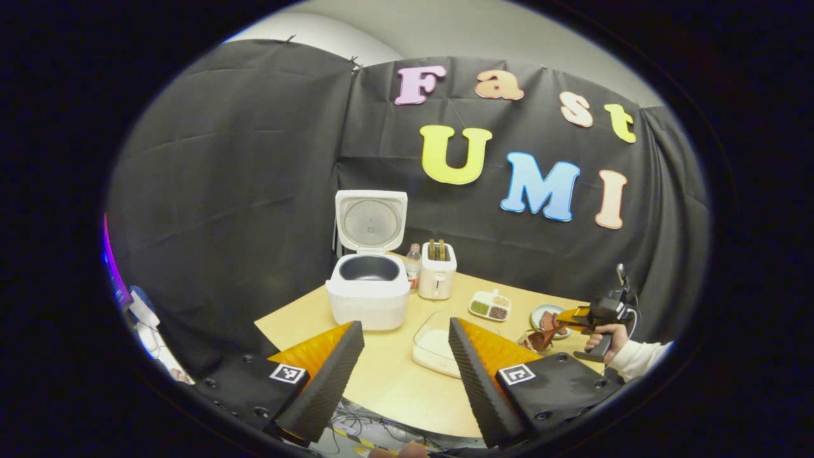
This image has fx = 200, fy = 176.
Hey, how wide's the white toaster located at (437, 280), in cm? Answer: The width across the white toaster located at (437, 280) works out to 13.7 centimeters.
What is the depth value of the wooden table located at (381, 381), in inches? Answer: In camera coordinates, the wooden table located at (381, 381) has a depth of 15.9 inches.
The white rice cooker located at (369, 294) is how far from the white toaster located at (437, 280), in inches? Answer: The distance from the white toaster located at (437, 280) to the white rice cooker located at (369, 294) is 12.3 inches.
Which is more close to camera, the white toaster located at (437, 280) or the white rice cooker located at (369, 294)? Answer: Looking at the white toaster located at (437, 280) and the white rice cooker located at (369, 294), the camera sits closer to the white rice cooker.
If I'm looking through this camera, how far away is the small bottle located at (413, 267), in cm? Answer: The range from the camera to the small bottle located at (413, 267) is 79.4 centimeters.
